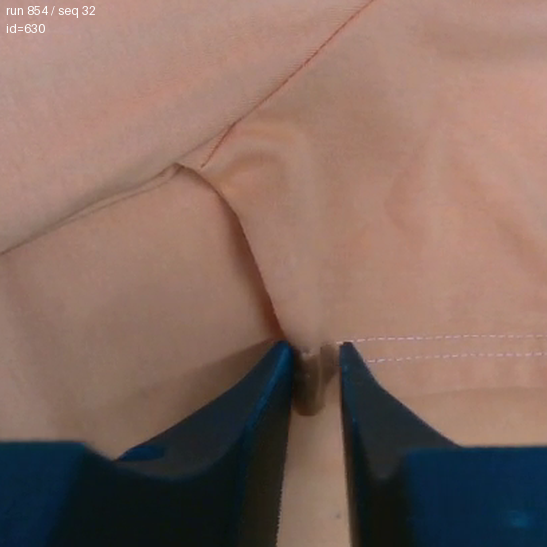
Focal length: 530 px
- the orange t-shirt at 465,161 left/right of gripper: right
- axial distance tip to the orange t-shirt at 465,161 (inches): 2.0
